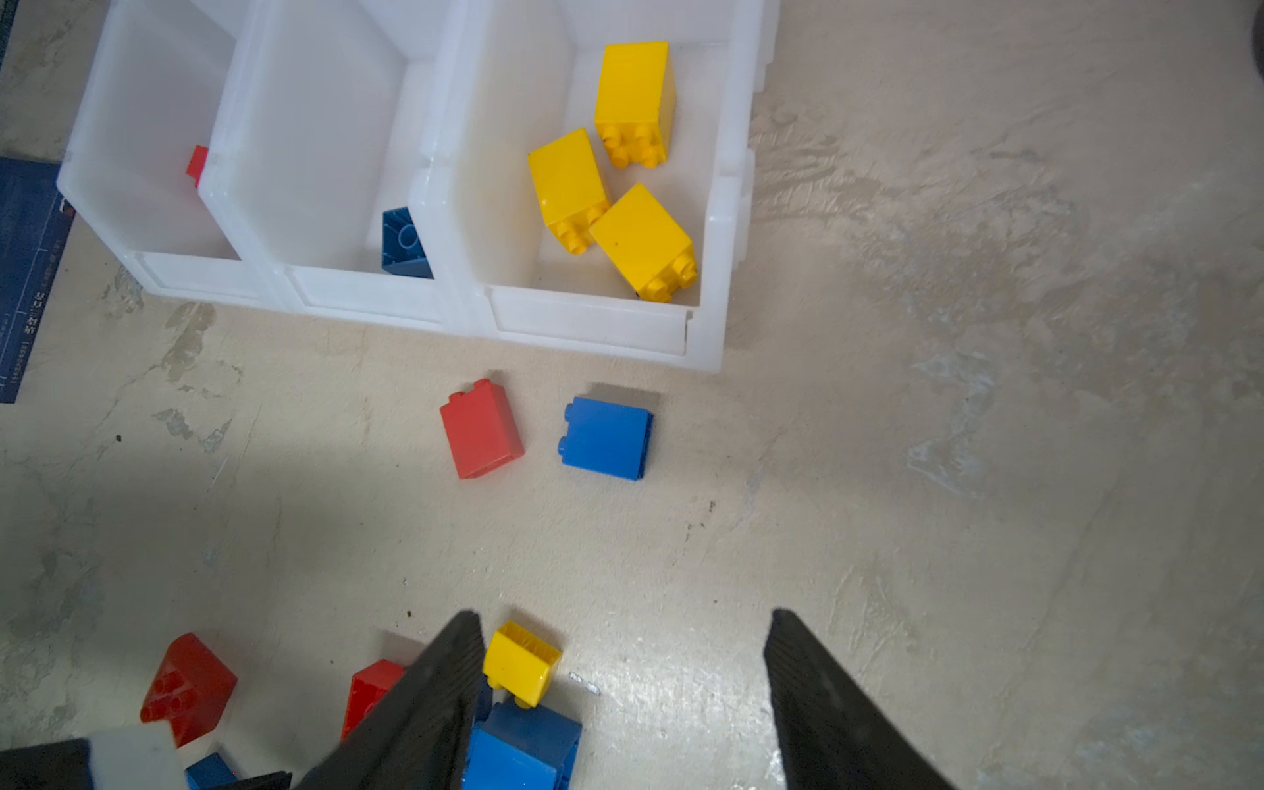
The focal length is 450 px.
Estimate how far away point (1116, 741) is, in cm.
16.4
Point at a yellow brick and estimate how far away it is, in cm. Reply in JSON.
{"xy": [638, 78], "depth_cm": 21.0}
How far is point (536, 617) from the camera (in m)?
0.225
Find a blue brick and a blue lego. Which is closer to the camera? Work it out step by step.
Blue brick: pixel (405, 261), depth ≈ 24.9 cm
Blue lego: pixel (603, 446), depth ≈ 21.2 cm
Compare the depths: 21.2 < 24.9
Closer: blue lego
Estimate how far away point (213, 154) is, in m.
0.213
